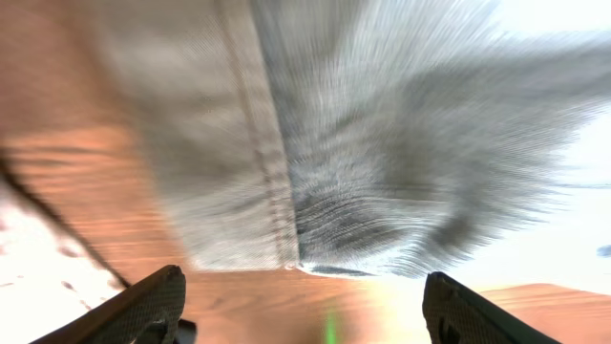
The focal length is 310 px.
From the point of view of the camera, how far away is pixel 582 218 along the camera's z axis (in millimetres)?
143

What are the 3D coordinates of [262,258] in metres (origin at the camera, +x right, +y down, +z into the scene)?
(-0.027, 0.052, 0.188)

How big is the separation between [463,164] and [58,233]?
0.659 ft

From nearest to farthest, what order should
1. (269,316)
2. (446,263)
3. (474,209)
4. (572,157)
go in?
(572,157) → (474,209) → (446,263) → (269,316)

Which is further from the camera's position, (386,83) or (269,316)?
(269,316)

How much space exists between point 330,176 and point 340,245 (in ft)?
0.18

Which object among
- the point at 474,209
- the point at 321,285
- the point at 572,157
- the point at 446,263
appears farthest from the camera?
the point at 321,285

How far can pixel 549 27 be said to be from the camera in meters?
0.08

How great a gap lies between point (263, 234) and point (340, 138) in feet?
0.26

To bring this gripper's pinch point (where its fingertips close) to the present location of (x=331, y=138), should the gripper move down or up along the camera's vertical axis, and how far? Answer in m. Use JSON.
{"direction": "up", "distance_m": 0.047}

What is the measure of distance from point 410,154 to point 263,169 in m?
0.06

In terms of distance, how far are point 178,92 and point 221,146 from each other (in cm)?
2.6

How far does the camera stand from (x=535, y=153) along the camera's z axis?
11.6 cm

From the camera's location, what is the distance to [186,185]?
0.462ft

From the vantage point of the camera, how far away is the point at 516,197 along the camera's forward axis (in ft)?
0.44

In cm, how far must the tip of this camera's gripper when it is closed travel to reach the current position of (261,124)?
5.7

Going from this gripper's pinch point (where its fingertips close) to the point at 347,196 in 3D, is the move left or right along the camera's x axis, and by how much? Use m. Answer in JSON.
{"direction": "right", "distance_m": 0.020}

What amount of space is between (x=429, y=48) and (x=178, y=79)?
3.11 inches

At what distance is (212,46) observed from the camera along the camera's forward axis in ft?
0.30

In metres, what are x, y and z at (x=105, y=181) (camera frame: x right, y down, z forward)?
(-0.092, 0.004, 0.141)

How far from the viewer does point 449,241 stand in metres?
0.16

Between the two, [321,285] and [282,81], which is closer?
[282,81]

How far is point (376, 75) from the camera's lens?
9.7cm

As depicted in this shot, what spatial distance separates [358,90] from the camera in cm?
10.1

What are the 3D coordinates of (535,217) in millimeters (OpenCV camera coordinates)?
(108, 21, 145)

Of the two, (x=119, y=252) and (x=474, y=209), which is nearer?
(x=474, y=209)

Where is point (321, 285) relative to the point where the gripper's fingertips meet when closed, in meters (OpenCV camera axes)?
(0.011, 0.043, 0.116)
